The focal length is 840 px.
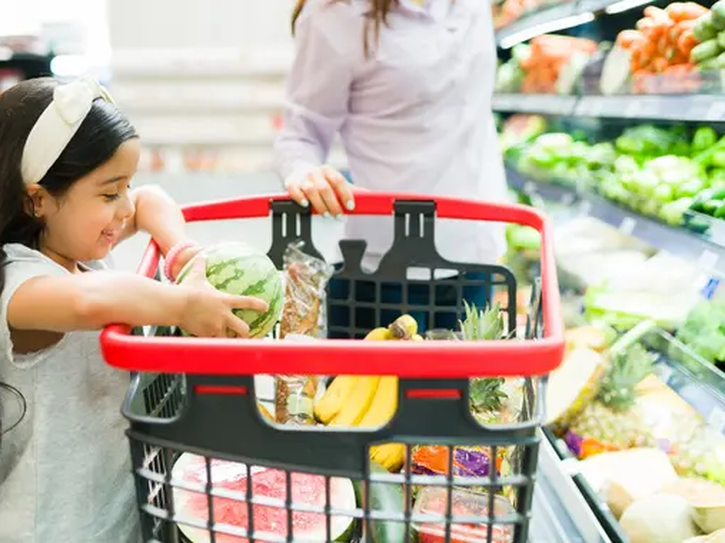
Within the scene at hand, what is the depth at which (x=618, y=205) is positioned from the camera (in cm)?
282

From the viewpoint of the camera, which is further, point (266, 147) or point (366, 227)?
point (266, 147)

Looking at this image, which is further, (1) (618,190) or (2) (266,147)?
(2) (266,147)

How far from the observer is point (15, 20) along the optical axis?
11164mm

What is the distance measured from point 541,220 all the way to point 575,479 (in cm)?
91

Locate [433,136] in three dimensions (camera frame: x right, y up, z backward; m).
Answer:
(0.16, 0.30, -1.88)

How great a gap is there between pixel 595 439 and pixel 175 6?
18.8ft

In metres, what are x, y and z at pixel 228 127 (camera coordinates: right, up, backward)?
(-1.20, 1.28, -7.39)

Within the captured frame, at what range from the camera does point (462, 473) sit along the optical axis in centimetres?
110

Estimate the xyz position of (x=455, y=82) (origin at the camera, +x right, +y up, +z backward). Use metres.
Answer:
(0.20, 0.42, -1.85)

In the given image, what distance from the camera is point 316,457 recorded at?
0.75 meters

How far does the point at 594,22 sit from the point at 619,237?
125 cm

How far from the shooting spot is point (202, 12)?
22.8ft

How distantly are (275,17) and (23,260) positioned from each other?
256 inches

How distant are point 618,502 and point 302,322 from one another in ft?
3.30

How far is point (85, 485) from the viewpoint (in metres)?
1.11

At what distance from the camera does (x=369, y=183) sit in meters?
1.94

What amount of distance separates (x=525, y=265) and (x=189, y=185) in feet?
10.9

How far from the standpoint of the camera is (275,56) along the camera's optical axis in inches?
281

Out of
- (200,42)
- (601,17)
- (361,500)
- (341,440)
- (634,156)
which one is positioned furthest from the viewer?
(200,42)

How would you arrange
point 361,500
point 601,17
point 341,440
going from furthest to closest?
point 601,17 > point 361,500 > point 341,440

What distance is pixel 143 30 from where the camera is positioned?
6.78 m
